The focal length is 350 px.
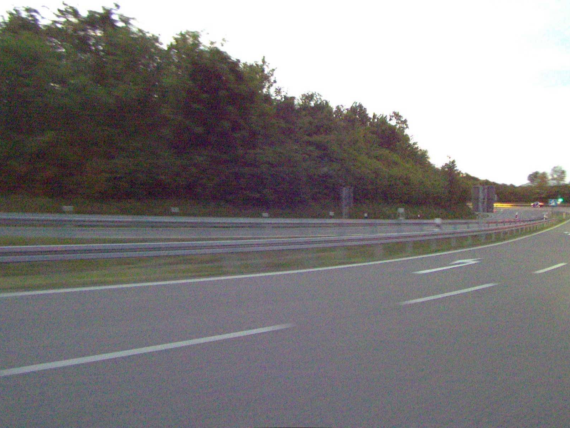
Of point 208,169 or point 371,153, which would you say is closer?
point 208,169

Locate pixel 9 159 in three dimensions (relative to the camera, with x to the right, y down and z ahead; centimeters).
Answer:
(-1550, -291, 2026)

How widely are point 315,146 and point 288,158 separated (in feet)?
20.7

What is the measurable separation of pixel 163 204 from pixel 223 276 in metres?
15.9

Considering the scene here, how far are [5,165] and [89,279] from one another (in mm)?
17678

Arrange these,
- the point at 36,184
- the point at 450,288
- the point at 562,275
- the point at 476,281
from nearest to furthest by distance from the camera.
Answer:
the point at 450,288 → the point at 476,281 → the point at 562,275 → the point at 36,184

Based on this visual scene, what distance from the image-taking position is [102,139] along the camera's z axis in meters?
23.3

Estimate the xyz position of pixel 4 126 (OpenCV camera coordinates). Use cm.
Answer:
(-1784, -535, 2291)

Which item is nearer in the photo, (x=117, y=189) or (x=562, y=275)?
(x=562, y=275)

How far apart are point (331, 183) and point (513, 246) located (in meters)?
17.3

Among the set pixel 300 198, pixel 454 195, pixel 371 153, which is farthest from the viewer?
pixel 454 195

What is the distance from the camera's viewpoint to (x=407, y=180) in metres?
43.6

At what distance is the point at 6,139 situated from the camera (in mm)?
20662

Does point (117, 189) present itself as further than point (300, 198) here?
No

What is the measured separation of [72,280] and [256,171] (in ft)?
61.0

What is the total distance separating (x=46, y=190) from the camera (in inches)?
825

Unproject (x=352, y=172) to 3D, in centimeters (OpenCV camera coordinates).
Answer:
(666, -397, 3457)

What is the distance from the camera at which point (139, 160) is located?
22.5m

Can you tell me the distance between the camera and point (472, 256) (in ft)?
42.1

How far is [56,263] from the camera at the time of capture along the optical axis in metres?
9.21

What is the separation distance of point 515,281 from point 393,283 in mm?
2960

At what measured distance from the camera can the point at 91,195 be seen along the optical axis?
21.4 meters

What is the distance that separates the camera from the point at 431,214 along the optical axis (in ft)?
150
